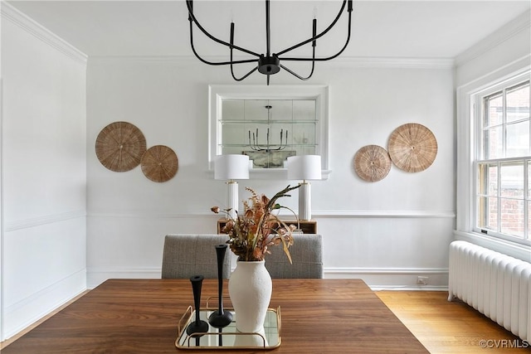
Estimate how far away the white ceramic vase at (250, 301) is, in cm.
103.8
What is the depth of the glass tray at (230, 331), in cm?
100.1
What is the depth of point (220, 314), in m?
1.107
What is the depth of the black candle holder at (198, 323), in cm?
103.8
